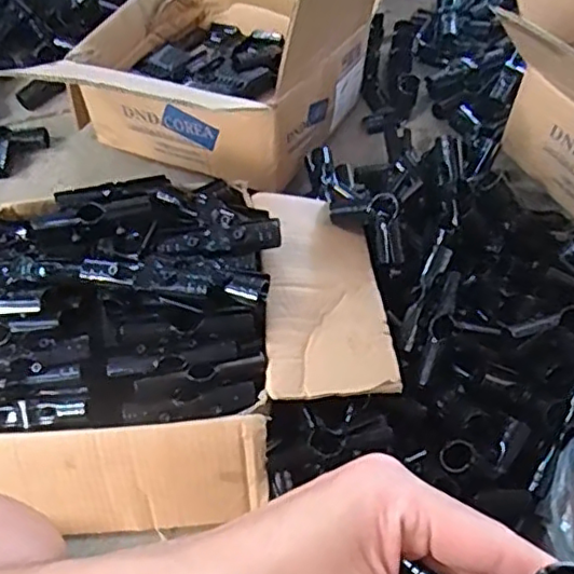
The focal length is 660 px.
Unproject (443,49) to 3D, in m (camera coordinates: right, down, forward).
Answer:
(0.254, -0.384, 1.092)

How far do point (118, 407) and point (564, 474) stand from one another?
1.440 feet

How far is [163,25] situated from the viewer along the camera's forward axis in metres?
1.040

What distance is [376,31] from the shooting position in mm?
1066

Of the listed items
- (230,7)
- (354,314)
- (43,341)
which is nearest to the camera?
(43,341)

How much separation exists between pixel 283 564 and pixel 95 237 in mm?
564

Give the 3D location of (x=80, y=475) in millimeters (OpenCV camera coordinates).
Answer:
(-208, 189, 647)

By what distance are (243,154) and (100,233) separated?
244 millimetres

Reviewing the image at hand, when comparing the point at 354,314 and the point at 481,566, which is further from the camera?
the point at 354,314

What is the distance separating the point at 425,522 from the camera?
0.214 metres

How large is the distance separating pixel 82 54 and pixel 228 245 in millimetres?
399

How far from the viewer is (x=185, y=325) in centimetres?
64.6

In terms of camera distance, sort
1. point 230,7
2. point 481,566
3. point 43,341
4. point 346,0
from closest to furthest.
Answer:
point 481,566, point 43,341, point 346,0, point 230,7

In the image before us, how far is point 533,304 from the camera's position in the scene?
718mm

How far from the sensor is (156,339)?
0.650 meters

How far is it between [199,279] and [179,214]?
0.127 metres

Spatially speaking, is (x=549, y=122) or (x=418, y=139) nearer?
(x=549, y=122)

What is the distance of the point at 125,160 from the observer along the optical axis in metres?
0.977

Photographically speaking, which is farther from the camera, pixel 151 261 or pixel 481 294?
pixel 481 294

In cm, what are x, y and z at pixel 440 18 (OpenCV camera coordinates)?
(25.4, -44.3, 111.9)

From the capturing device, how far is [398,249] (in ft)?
2.535

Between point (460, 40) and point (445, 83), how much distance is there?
0.115 metres

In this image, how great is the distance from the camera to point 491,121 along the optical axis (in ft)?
3.249
